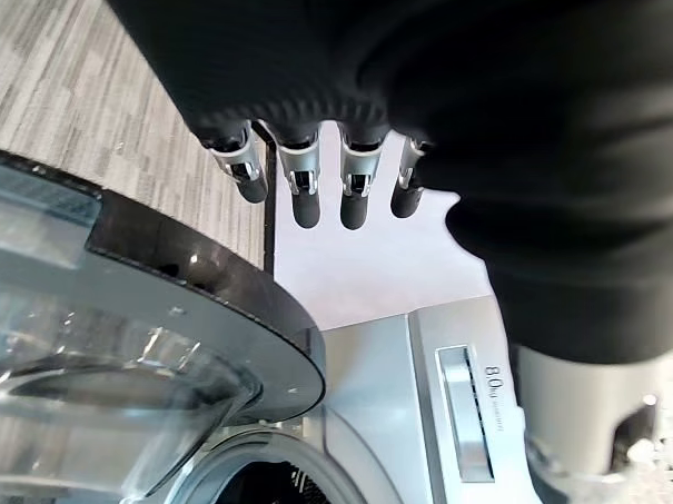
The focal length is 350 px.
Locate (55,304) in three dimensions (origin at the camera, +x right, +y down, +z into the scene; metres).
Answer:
(-0.133, 0.025, 0.166)

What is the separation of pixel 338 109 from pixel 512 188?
0.138 feet

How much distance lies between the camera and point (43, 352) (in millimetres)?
189

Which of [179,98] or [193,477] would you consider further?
[193,477]

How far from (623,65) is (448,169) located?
0.087ft

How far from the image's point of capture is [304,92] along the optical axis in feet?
0.25

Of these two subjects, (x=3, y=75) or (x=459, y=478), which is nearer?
(x=459, y=478)

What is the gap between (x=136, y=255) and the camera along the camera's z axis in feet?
0.48

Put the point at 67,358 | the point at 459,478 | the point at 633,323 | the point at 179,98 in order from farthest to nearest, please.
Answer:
the point at 459,478, the point at 67,358, the point at 179,98, the point at 633,323

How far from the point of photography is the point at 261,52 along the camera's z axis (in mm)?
66

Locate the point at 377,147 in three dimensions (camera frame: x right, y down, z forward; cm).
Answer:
(1.5, -3.7, 12.8)

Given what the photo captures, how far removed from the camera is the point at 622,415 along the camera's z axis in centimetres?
7.3

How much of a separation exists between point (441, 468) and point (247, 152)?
1.048ft

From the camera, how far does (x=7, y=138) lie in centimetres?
56.0

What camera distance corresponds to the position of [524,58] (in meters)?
0.05

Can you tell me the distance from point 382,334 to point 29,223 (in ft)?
1.03

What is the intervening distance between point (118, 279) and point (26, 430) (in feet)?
0.61

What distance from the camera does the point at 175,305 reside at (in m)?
0.17

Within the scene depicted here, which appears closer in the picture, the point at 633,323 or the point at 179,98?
the point at 633,323

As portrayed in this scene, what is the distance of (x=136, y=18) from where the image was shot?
0.207 ft

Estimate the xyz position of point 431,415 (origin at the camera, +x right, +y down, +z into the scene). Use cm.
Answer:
(9.2, 15.9, 32.7)

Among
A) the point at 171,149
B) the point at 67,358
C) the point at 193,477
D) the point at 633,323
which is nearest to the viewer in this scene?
the point at 633,323

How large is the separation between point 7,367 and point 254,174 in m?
0.18
